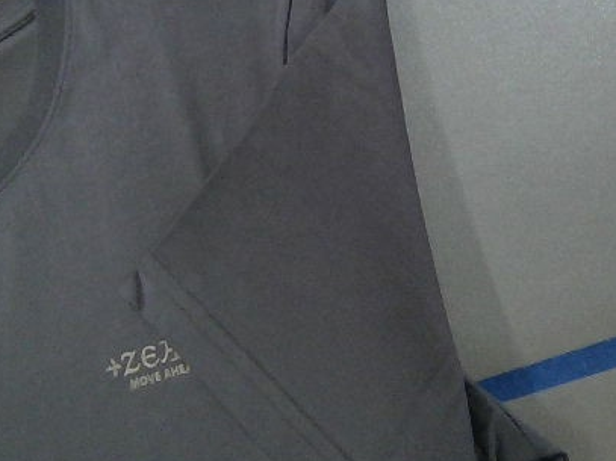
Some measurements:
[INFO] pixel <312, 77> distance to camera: 0.296 metres
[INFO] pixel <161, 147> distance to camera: 0.321 metres
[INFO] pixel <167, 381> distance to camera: 0.309 metres
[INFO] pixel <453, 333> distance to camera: 0.267 metres
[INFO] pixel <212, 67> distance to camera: 0.316 metres
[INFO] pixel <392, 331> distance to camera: 0.272 metres
